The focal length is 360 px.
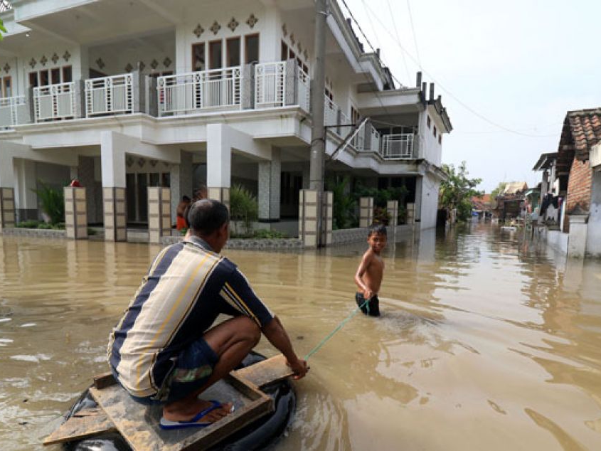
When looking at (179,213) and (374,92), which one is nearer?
(179,213)

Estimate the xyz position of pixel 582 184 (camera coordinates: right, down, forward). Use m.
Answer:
(7.25, -1.05, 9.12)

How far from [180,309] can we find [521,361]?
2.87 m

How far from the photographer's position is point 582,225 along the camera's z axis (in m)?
8.59

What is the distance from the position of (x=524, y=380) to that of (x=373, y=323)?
153cm

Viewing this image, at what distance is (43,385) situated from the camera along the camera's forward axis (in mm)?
2466

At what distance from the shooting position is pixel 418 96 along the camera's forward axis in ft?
56.5

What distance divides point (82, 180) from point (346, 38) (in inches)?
464

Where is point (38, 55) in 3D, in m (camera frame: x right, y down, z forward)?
(-10.38, -6.76, 14.27)

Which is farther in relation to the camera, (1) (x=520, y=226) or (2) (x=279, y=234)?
(1) (x=520, y=226)

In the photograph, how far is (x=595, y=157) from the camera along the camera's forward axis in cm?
801

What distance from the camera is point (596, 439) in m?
2.00

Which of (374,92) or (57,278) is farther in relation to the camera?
(374,92)

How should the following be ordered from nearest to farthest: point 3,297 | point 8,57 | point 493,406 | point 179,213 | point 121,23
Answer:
point 493,406 → point 3,297 → point 179,213 → point 121,23 → point 8,57

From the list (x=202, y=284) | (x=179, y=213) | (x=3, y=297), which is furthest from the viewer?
(x=179, y=213)

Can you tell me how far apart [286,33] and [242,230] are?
6.50m

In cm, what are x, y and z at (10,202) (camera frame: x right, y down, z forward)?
(-1020, -81, 1265)

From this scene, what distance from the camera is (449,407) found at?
7.56 ft

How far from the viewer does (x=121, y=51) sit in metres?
14.1

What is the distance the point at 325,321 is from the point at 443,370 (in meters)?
1.46

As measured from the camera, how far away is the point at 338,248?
34.5ft

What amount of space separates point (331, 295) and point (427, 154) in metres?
16.1

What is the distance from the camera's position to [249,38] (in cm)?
1128
